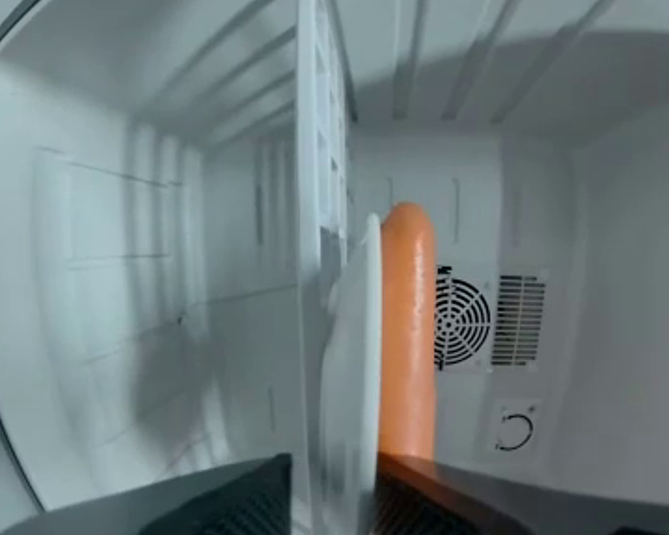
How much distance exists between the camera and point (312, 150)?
0.334 ft

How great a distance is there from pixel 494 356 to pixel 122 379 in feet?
1.057

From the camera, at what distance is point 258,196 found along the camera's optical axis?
26.1cm

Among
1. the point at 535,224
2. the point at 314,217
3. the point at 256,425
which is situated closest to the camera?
the point at 314,217

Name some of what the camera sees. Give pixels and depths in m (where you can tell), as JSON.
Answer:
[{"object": "plate", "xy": [351, 379]}, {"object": "fan vent", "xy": [470, 321], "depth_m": 0.239}, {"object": "orange food", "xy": [405, 321], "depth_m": 0.106}]

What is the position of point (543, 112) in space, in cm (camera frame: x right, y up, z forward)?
(15.7, 12.4, 17.9)

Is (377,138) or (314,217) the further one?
(377,138)

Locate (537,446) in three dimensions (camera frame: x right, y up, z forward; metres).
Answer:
(0.227, -0.188, 0.230)

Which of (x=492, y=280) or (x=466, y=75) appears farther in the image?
(x=492, y=280)

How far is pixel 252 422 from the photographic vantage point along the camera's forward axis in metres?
0.273

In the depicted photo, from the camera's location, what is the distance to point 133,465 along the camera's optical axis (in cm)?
15.5

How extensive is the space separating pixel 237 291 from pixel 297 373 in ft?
0.332

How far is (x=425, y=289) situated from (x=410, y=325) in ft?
0.054

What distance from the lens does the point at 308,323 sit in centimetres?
9.9

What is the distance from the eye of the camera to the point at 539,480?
212 mm

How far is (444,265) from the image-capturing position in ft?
0.796

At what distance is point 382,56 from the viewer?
5.78 inches

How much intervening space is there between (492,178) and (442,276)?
0.101 m
